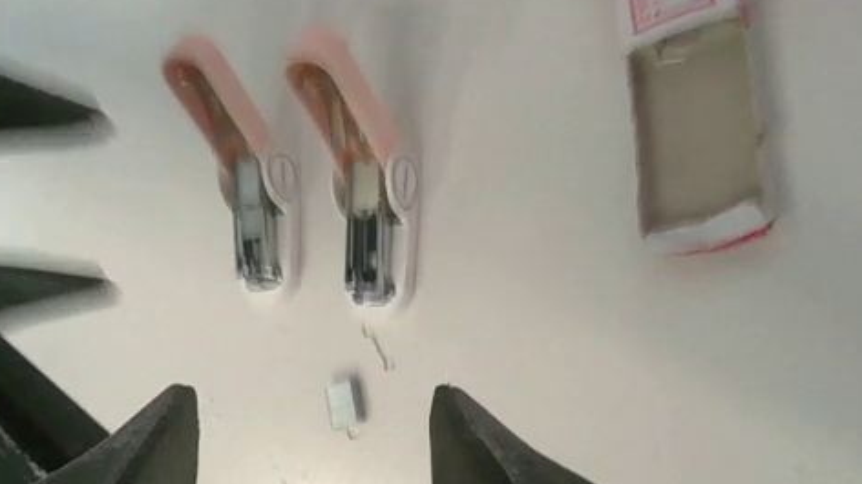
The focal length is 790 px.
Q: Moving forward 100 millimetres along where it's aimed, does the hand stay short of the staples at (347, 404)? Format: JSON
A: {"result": false}
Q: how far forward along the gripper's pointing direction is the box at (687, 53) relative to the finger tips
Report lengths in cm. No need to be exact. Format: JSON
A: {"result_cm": 15}
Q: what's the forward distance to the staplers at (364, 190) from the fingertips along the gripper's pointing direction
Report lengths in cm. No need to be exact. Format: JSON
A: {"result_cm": 14}
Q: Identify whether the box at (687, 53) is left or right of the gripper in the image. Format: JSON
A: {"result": "right"}
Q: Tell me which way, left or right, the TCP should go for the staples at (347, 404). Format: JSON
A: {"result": "right"}
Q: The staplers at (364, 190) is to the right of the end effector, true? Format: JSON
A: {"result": true}
